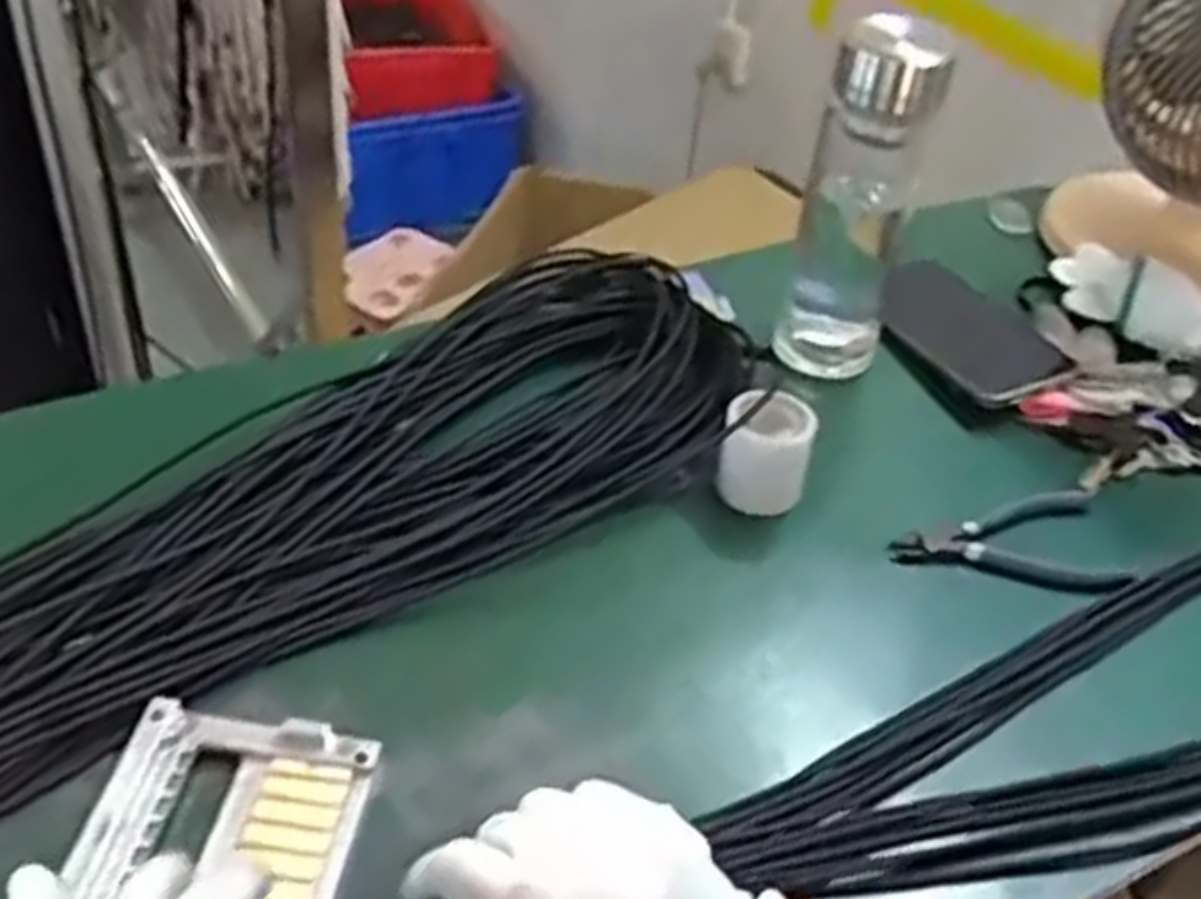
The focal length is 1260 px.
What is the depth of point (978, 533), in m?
0.692
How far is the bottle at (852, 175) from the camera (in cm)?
76.0
